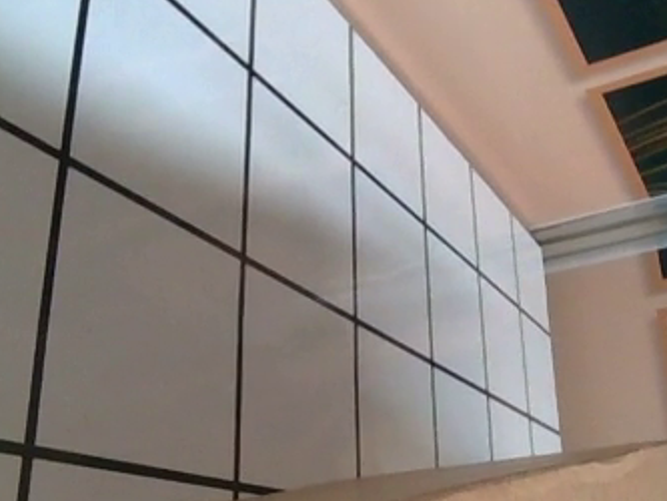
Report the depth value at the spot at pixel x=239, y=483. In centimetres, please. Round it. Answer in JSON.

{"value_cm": 32}

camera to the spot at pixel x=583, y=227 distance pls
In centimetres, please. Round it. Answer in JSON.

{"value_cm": 85}

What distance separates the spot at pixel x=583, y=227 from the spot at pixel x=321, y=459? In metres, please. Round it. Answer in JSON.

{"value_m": 0.57}

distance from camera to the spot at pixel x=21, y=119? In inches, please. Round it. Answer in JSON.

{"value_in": 11}

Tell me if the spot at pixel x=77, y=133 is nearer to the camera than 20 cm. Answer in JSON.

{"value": false}

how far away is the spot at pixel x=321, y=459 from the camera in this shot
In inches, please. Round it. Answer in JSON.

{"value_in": 15}

